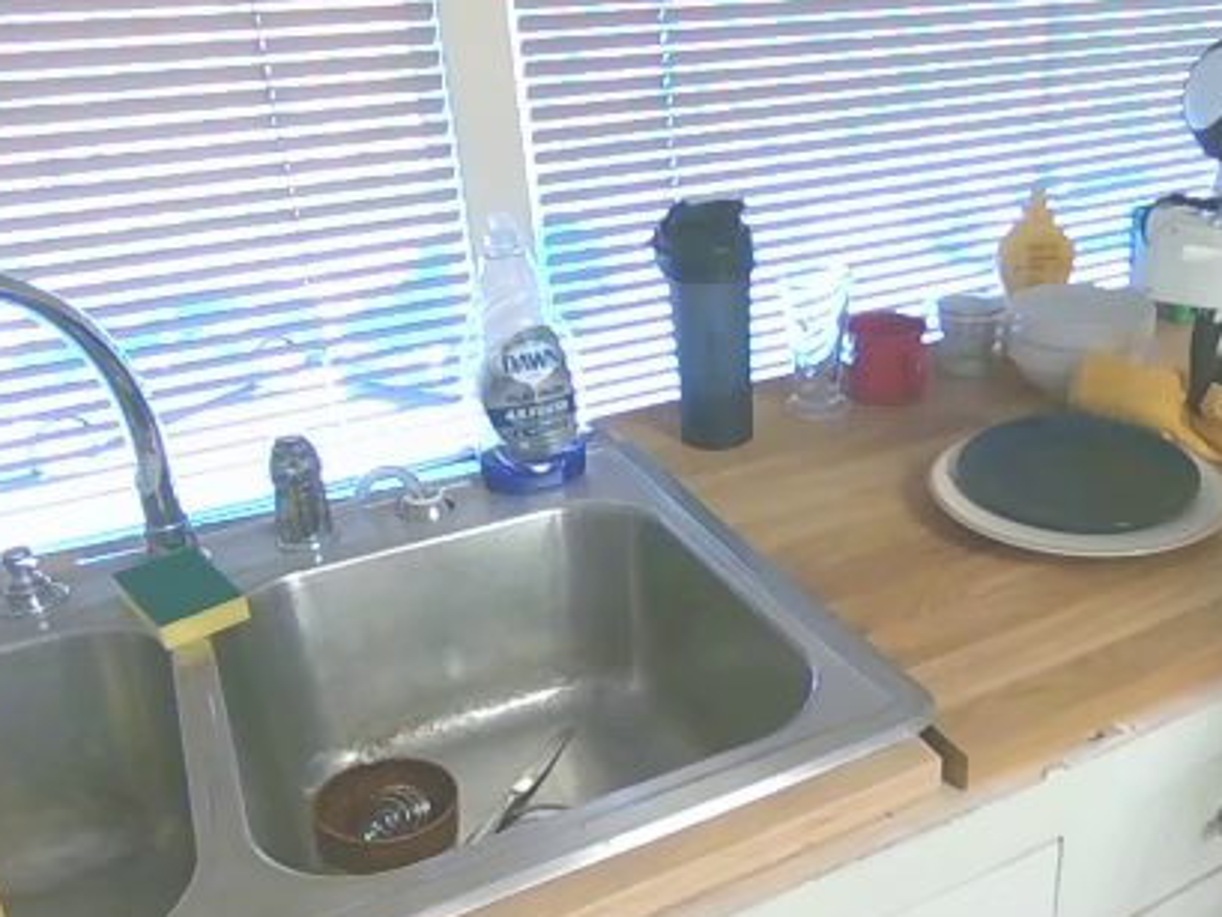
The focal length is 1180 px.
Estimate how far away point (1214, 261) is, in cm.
105.5
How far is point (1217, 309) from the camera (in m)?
1.075
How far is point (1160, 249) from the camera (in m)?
1.045
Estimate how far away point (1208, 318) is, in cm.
107.8
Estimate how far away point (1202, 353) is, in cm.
109.6
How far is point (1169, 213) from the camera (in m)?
1.051
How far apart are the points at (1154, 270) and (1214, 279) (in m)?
0.058
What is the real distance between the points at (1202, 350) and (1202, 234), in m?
0.111
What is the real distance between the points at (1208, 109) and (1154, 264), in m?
0.162
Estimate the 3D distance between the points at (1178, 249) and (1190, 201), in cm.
4.4
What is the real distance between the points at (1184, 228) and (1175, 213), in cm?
1.9
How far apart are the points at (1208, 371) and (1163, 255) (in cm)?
12.3
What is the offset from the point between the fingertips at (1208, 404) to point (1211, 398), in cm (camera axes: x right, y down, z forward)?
-0.2, -0.5, -1.4
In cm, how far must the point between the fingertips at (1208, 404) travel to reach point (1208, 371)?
3.7
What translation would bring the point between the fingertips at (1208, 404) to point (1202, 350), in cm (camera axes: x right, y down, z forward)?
-1.2, -4.9, -1.9
